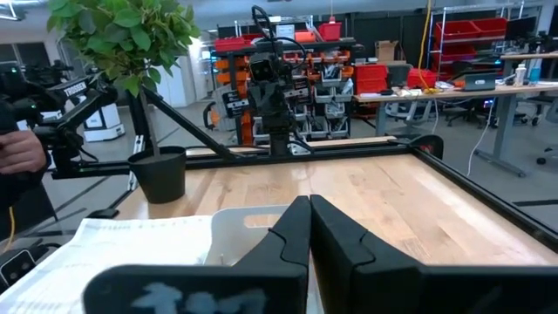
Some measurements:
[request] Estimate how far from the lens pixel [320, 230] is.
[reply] ~8.1 cm.
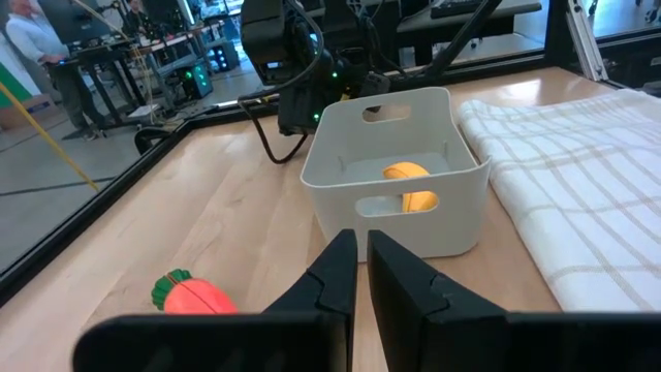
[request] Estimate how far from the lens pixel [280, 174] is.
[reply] ~45.8 cm.
